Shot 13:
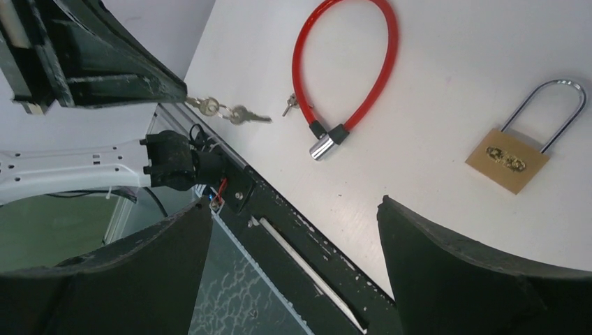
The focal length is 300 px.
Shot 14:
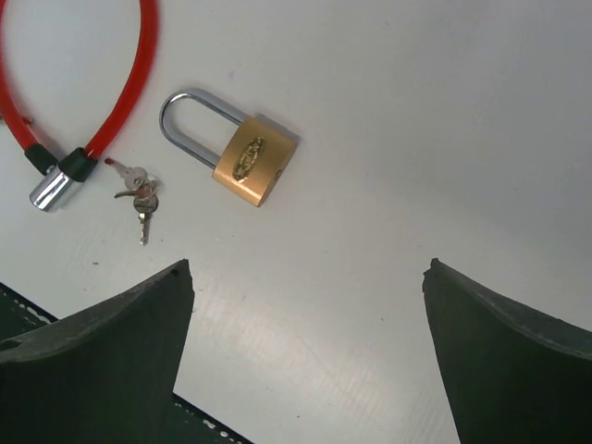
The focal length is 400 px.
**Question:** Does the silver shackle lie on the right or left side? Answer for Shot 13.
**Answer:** right

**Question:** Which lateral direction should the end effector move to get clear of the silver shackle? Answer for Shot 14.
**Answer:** right

